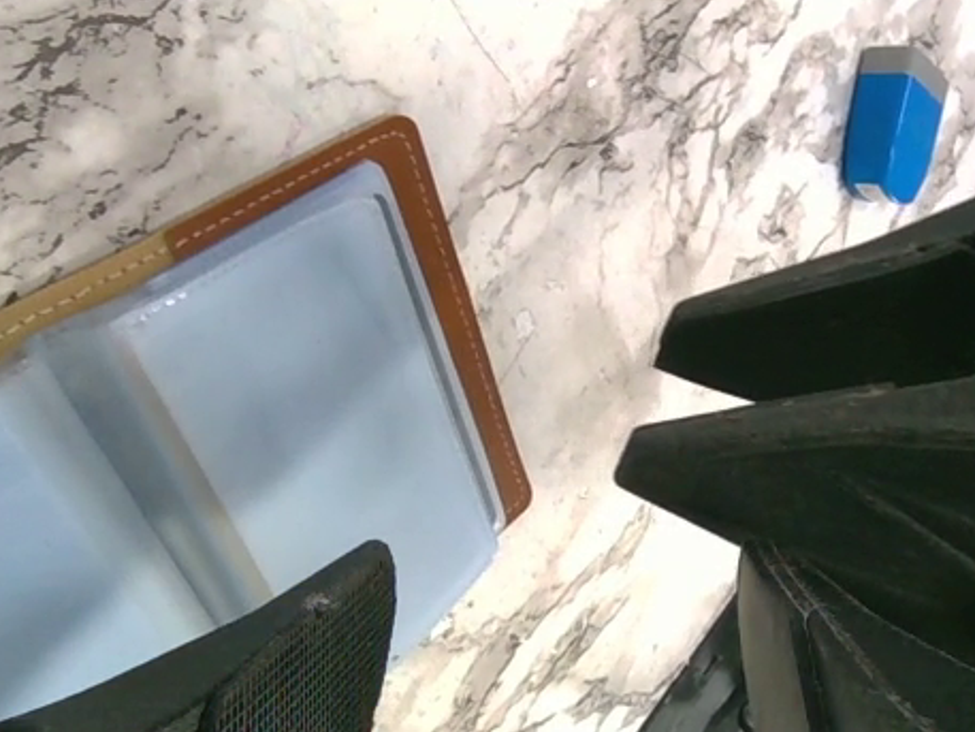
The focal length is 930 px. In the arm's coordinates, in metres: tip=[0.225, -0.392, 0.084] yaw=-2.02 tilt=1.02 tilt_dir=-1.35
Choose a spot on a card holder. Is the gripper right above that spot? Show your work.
Card holder: at (214, 412)
Going straight down, the gripper lands at: (341, 483)
Gap right in the picture ≈ -0.025 m
Gap up in the picture ≈ 0.020 m
Picture right, in the arm's axes = (cos(yaw), sin(yaw)) = (cos(-2.02), sin(-2.02)) = (-0.434, -0.901)
Picture up, in the arm's axes = (-sin(yaw), cos(yaw)) = (0.901, -0.434)
Move = gap right × picture right + gap up × picture up = -0.025 × (-0.434, -0.901) + 0.020 × (0.901, -0.434) = (0.029, 0.014) m
Target = tip + move = (0.225, -0.392) + (0.029, 0.014) = (0.254, -0.378) m
Length of the move = √(0.029² + 0.014²) = 0.032 m
Lined up (within 0.02 m)? 0.032 ≥ 0.02, so no
